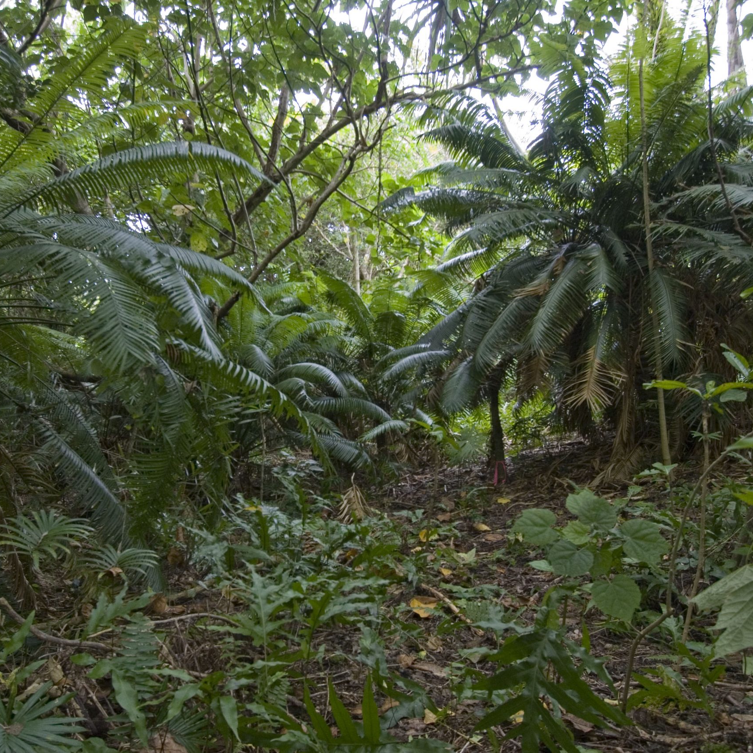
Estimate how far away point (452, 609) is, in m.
2.906
